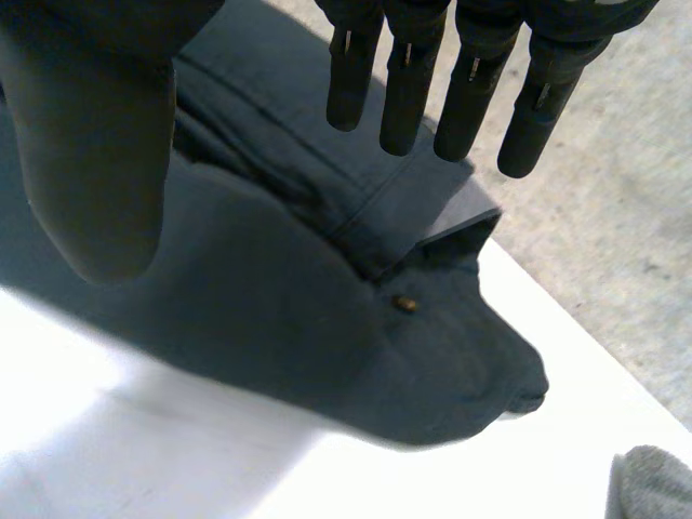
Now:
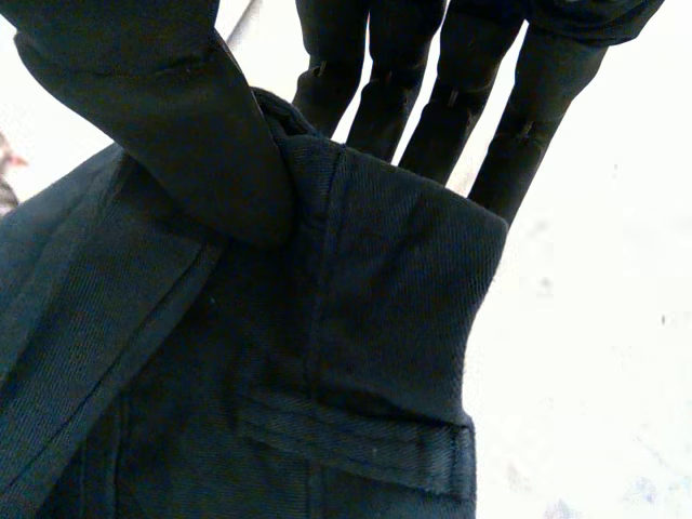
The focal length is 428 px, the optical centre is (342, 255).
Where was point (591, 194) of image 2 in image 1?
out of view
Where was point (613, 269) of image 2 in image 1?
out of view
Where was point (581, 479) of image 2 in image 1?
out of view
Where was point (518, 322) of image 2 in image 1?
out of view
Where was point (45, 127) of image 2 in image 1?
out of view
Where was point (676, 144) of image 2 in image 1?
out of view
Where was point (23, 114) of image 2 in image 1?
out of view
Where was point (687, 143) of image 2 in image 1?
out of view
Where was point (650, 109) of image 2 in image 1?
out of view
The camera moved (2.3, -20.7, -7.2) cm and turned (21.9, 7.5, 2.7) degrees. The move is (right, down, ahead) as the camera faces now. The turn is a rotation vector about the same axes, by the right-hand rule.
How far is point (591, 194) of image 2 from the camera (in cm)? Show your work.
Match in image 1: out of view, so can't triangulate
Depth ≈ 58.9 cm
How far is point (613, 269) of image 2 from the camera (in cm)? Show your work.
Match in image 1: out of view, so can't triangulate
Depth ≈ 56.5 cm
